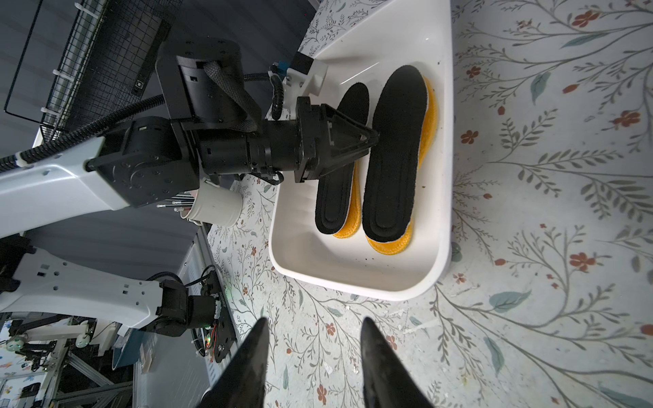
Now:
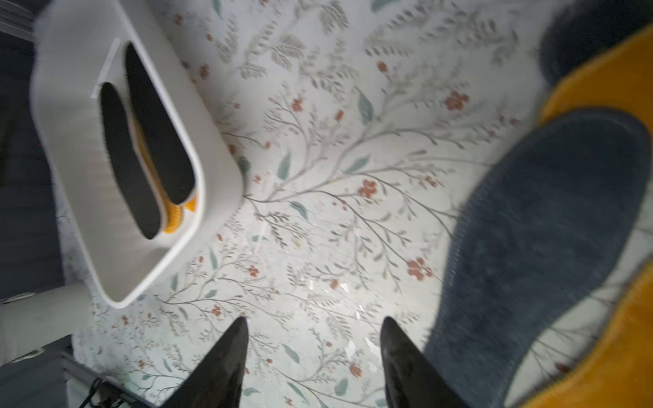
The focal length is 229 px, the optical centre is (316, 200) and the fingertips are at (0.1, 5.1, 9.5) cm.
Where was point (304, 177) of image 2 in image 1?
[528, 333]
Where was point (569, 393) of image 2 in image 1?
out of view
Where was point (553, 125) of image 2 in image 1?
out of view
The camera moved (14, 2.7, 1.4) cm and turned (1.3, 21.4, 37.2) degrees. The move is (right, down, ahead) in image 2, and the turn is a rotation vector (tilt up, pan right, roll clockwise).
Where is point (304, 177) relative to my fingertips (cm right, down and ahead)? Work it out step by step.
Same point in image 1: (528, 333)
Lens distortion: small
Corrected for the turn = (528, 333) rotated by (-1.3, -21.4, -37.2) degrees = (437, 210)
Disparity in x = 437 - 304 = 133 px
Pixels from centre = 437 - 316 = 121 px
Depth = (focal length * move right - pixels from centre * move ahead) / disparity = (229 * 14 - 121 * 1.4) / 133 = (3206 - 169.4) / 133 = 3036.6 / 133 = 22.8 cm
Right of the camera: about -1.2 cm
Down from the camera: about -2.1 cm
Offset = (right, down, depth) - fingertips = (-1.2, -2.1, 22.8) - (0.1, 5.1, 9.5) = (-1.3, -7.2, 13.3) cm
Would the fingertips close on that exact spot? no
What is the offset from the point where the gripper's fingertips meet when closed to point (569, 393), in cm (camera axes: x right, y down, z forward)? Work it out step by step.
Same point in image 1: out of view, so can't triangulate
Estimated depth: about 15.2 cm
Right of the camera: about 16.8 cm
Down from the camera: about 12.0 cm
Offset = (right, down, depth) - fingertips = (16.8, 12.0, 15.2) - (0.1, 5.1, 9.5) = (16.7, 6.9, 5.7) cm
Would the fingertips close on that exact spot? no
